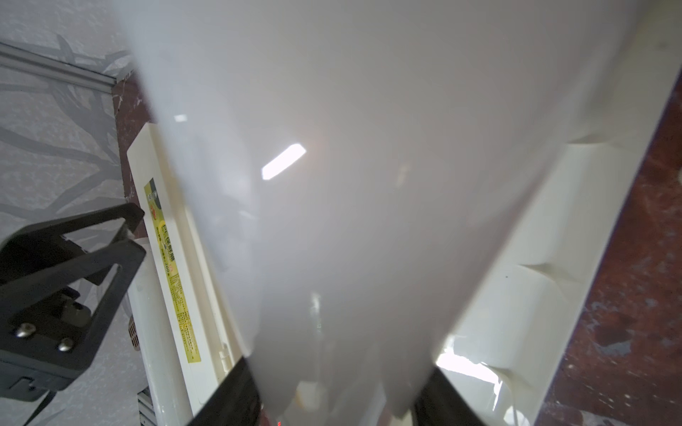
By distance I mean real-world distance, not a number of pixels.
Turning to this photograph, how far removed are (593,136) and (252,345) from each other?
0.233 meters

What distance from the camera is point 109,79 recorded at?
1.850 feet

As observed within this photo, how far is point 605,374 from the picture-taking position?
0.165 meters

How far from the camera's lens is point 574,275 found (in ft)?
0.554

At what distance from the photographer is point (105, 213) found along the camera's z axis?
0.689 feet

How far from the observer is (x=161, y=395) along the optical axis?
0.406 metres

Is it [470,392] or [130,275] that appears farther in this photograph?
[470,392]

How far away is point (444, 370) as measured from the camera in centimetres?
21.9

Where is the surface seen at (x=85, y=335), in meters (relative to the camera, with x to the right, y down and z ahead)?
(-0.159, 0.073, 0.153)

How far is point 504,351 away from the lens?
194 millimetres

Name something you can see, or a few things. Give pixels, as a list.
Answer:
- plastic wrap roll (351, 184)

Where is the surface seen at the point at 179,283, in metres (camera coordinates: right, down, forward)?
(-0.179, 0.076, 0.280)

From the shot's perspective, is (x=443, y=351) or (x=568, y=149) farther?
(x=443, y=351)

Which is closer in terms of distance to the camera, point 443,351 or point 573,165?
point 573,165

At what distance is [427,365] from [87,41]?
72.5 cm

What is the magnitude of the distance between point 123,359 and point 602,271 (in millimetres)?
878

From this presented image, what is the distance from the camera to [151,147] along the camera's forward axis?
0.287m

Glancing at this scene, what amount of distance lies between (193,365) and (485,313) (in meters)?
0.312
